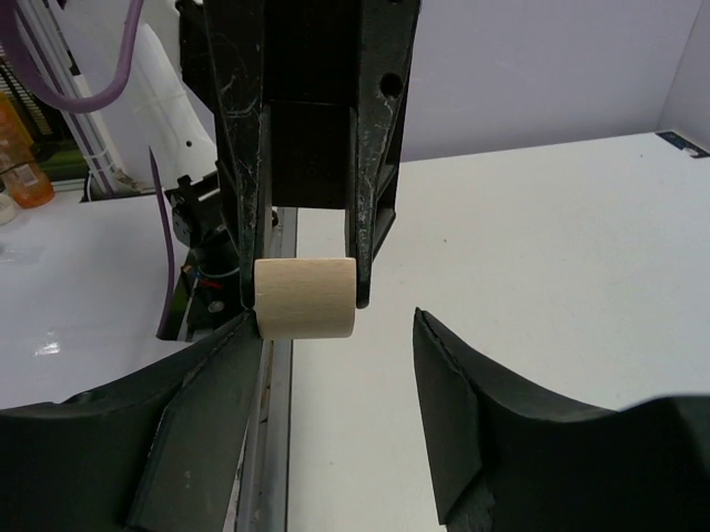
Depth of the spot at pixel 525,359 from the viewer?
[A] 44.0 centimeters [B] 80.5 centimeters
[A] 44.0 centimeters

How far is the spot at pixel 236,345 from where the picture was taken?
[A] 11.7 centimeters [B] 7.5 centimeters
[A] 11.7 centimeters

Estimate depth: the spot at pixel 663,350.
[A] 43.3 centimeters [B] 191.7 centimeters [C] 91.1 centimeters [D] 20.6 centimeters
[A] 43.3 centimeters

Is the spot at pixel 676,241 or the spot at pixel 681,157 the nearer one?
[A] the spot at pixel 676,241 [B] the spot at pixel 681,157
[A] the spot at pixel 676,241

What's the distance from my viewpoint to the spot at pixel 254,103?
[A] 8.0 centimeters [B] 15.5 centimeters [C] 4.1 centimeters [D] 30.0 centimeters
[B] 15.5 centimeters

